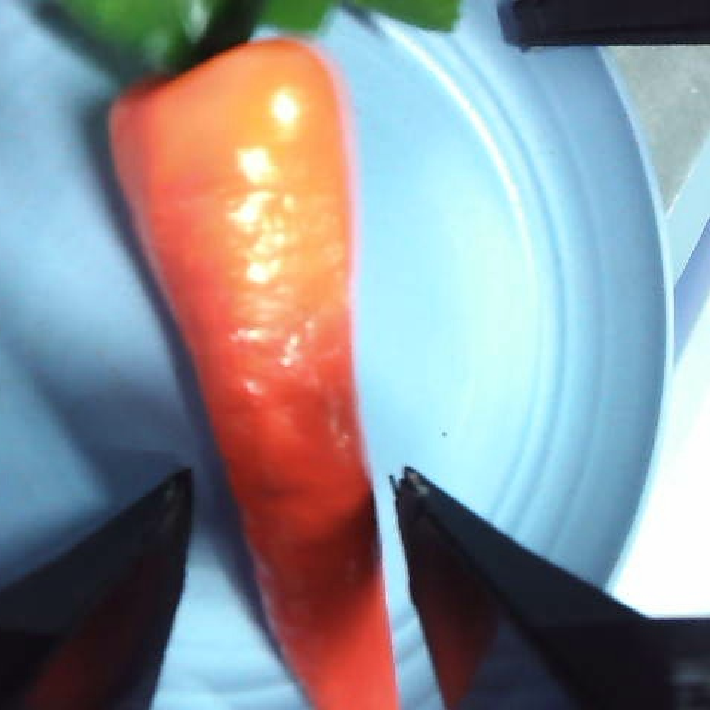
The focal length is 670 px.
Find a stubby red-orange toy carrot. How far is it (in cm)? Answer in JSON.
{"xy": [269, 370], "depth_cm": 12.4}
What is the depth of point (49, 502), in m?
0.14
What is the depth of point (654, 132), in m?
0.30
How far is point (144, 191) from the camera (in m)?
0.12
